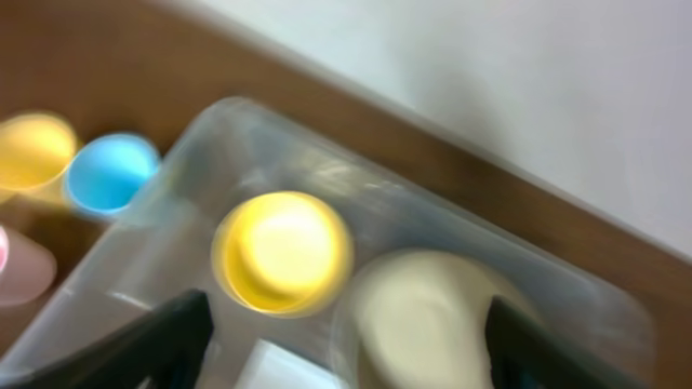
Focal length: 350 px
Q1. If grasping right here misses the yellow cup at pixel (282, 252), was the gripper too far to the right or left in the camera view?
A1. right

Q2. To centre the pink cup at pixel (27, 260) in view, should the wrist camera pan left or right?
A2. left

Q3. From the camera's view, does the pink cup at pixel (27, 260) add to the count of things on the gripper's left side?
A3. yes

